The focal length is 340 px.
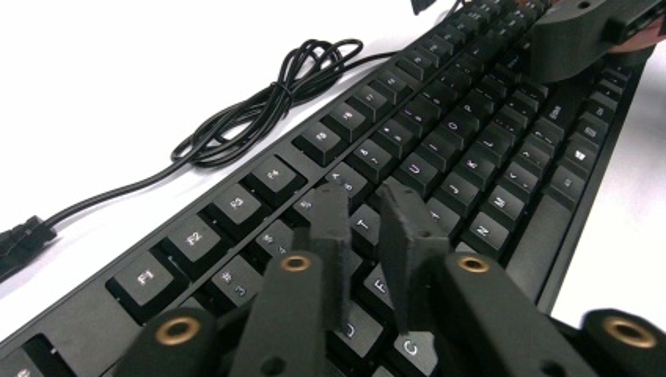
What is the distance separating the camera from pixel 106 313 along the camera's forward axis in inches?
4.03

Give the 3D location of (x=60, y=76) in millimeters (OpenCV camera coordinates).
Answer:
(-144, -60, 179)

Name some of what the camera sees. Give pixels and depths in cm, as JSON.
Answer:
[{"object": "keyboard", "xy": [439, 148], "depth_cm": 16.0}]

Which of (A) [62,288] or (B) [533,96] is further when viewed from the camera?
(B) [533,96]

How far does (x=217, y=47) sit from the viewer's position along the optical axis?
0.211 metres

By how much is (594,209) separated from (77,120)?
0.870ft

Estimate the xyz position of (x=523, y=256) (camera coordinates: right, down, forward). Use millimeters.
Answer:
(76, 27, 136)

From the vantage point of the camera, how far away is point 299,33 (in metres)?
0.231

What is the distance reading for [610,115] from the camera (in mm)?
200

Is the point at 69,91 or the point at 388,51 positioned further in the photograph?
the point at 388,51

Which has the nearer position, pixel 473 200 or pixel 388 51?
pixel 473 200

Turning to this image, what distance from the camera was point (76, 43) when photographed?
195 millimetres

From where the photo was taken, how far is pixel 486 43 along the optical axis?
8.61 inches

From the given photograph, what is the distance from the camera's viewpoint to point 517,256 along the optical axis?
135 millimetres

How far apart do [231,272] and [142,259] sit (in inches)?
1.13

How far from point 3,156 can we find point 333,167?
0.470ft

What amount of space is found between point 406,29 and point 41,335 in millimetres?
260

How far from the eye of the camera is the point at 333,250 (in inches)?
3.00
